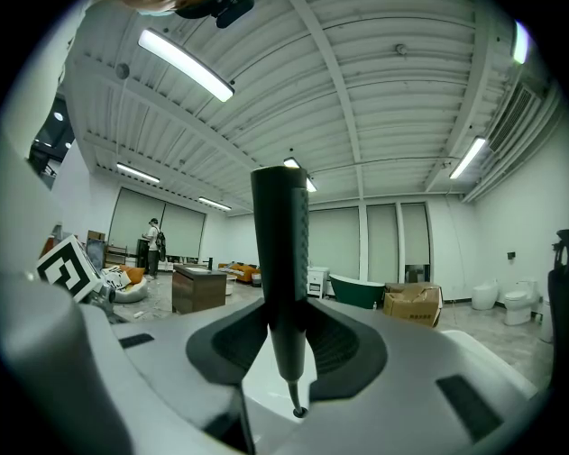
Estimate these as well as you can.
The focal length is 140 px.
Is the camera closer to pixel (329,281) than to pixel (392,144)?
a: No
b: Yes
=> a
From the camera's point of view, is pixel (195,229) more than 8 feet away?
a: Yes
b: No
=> a
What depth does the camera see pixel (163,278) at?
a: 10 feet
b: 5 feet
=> a
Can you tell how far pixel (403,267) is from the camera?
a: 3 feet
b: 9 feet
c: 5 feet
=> b
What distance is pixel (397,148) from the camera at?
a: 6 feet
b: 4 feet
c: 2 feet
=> a
